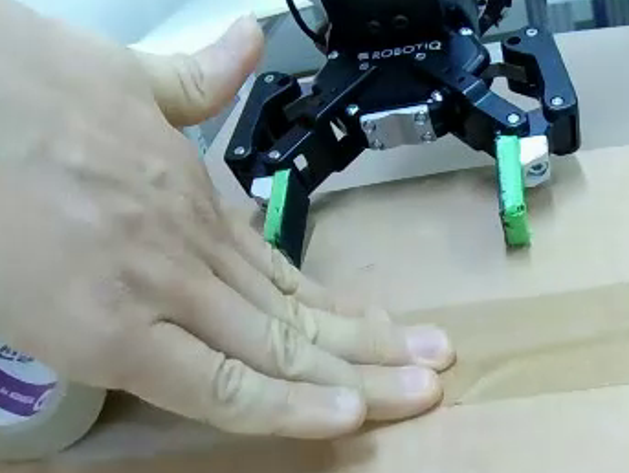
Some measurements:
The distance between the camera and pixel 604,208 comes out to 240 millimetres.
Along the camera's viewing axis, pixel 329,231 is 289 millimetres out.
For pixel 439,417 versus pixel 470,253, the deeper object is pixel 470,253.
The image puts pixel 556,266 at a depth of 217 millimetres.
Looking through the camera, pixel 510,288 is about 214 millimetres away.
